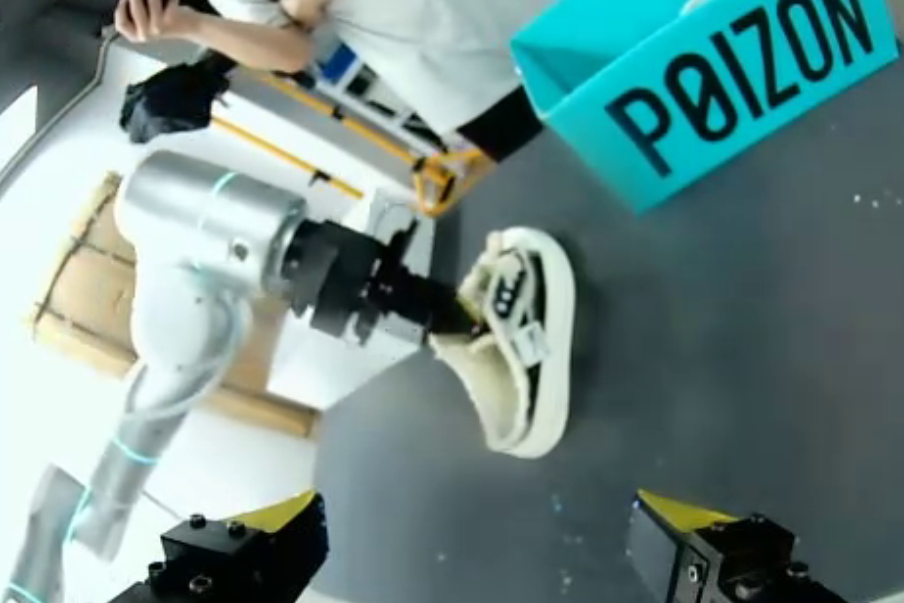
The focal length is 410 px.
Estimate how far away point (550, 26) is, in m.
0.43
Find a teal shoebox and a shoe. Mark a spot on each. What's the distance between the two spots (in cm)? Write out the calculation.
Teal shoebox: at (656, 85), depth ≈ 26.7 cm
Shoe: at (511, 369), depth ≈ 36.4 cm
Offset in the image plane ≈ 26.4 cm
Depth offset = 36.4 − 26.7 = 9.7 cm
Distance = √(offset in the image plane² + depth offset²) = √(26.4² + 9.7²) = 28.1 cm
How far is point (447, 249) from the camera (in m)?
0.69
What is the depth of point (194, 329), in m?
0.30
